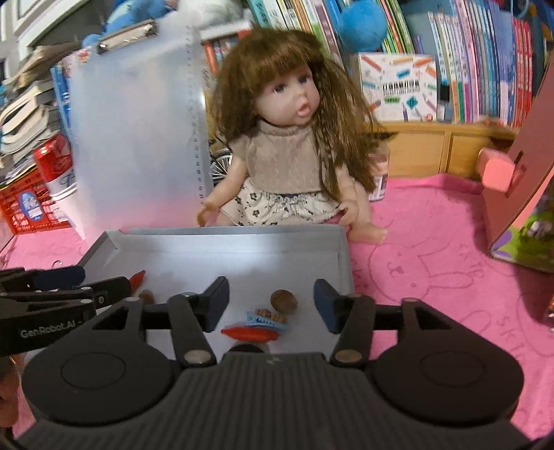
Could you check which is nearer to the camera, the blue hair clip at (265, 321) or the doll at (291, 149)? Closer: the blue hair clip
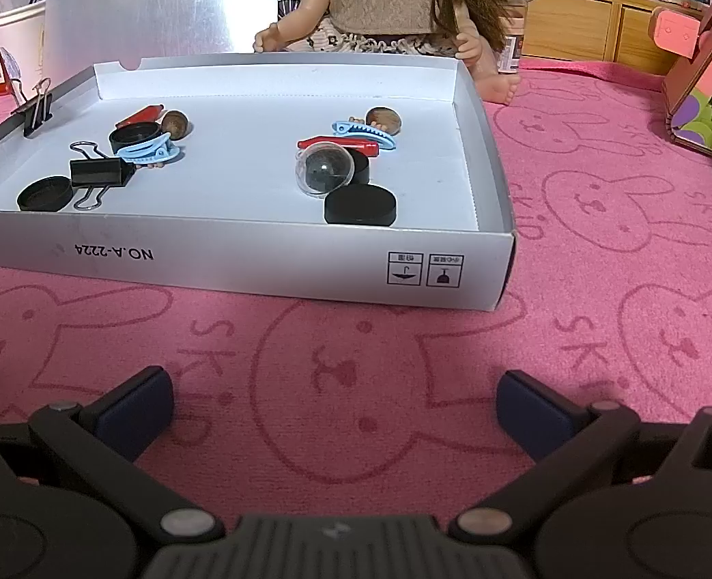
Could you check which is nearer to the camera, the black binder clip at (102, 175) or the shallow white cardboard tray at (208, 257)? Closer: the shallow white cardboard tray
